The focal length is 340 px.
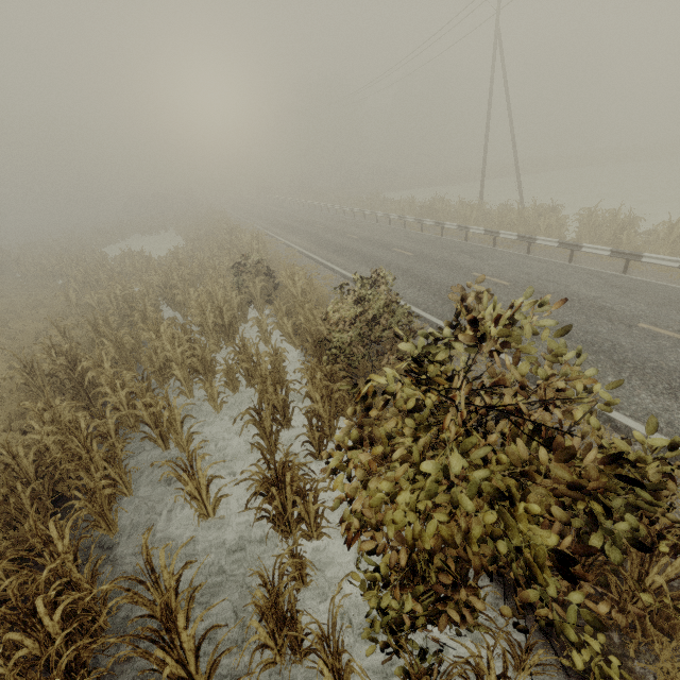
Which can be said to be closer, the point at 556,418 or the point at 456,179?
the point at 556,418

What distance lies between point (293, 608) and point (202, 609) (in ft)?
6.28

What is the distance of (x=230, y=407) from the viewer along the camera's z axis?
8.80 meters

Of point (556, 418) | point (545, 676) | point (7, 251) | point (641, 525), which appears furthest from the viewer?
point (7, 251)

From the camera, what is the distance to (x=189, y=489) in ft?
17.4

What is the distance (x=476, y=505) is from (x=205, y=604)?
4399 millimetres

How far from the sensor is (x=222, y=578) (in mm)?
5137

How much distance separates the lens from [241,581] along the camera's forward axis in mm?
5070

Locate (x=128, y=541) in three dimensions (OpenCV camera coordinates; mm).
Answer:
(-3602, 3421, 5777)

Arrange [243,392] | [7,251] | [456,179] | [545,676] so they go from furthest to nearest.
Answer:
1. [456,179]
2. [7,251]
3. [243,392]
4. [545,676]

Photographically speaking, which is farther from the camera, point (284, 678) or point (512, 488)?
point (284, 678)

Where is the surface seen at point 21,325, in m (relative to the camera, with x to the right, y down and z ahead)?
(-13.39, -0.60, 14.30)

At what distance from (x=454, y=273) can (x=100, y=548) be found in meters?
13.4

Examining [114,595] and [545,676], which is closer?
[545,676]

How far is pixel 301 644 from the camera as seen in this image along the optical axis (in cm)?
394

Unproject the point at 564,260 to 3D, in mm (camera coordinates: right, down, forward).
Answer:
(9522, -3354, 14406)

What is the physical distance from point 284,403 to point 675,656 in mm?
6387

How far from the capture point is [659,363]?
7.35 metres

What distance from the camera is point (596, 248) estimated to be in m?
12.6

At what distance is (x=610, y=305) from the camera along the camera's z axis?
9.90 meters
